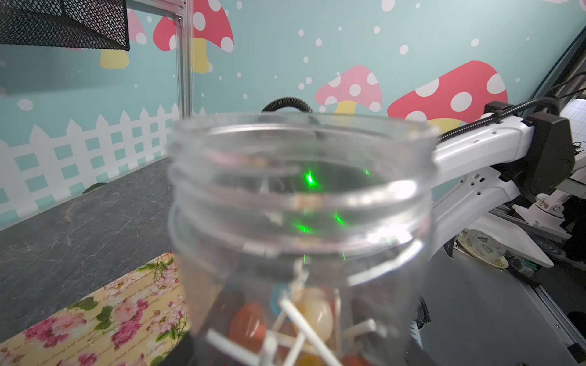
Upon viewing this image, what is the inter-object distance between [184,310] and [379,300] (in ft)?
1.070

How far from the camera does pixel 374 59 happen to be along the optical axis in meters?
0.578

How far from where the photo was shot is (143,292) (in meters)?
0.359

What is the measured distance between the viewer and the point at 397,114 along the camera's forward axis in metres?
0.612

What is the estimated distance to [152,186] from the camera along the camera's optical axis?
59.0 centimetres

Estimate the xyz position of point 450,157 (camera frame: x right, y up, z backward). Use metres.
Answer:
(0.210, 0.025, -0.277)

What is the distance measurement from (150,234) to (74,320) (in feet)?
0.567

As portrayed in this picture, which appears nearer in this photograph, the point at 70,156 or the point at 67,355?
the point at 67,355

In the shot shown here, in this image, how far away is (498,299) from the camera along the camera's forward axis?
1.820 feet

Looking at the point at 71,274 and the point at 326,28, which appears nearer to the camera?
the point at 71,274

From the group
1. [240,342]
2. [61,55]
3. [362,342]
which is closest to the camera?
[362,342]

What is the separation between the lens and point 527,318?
1.720 feet

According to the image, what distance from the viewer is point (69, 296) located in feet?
1.094

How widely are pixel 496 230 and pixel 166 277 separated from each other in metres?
1.156

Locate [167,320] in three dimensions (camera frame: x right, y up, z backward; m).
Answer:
(-0.211, -0.220, -0.334)

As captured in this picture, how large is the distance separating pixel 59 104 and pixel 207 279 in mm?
554

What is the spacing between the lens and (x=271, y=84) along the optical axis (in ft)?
2.236
